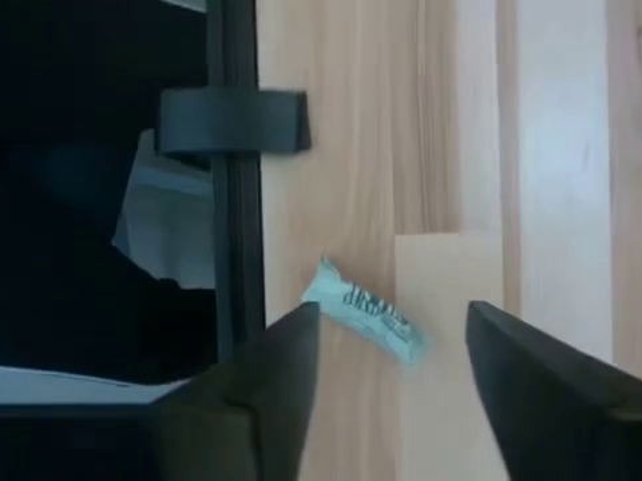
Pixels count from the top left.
<question>Can you tell how far the clamp @ <234, 123> is from the camera? Reply in plain English.</question>
<answer>From the lens, the clamp @ <234, 123> is about 6.9 in away.</answer>
<question>Guess how far pixel <345, 218> is from the lens. Reply in plain English.</question>
<answer>Seen from the camera, pixel <345, 218> lies at a depth of 7.1 in.</answer>
<question>distance between the clamp @ <234, 123> and pixel <317, 277>? Reply in plain English.</question>
<answer>Between the clamp @ <234, 123> and pixel <317, 277>, the distance is 2.7 in.</answer>
<question>How far does pixel <261, 103> lie from the point of view of this shot? Reply in plain English.</question>
<answer>The camera is separated from pixel <261, 103> by 6.9 in.</answer>
<question>How far away from the viewer does pixel <238, 26> sit? Reply in plain English.</question>
<answer>By my estimate, pixel <238, 26> is 7.2 in from the camera.</answer>
<question>Tell me if pixel <492, 43> is beyond 20 in from the camera. Yes or no?</question>
<answer>No</answer>
<question>For this image, is pixel <537, 286> less than 11 in away from the camera? Yes or no?</question>
<answer>Yes</answer>
<question>Pixel <537, 286> to pixel <238, 26>, how far? Reply in plain English.</question>
<answer>As the crow flies, pixel <537, 286> to pixel <238, 26> is 6.4 in.</answer>
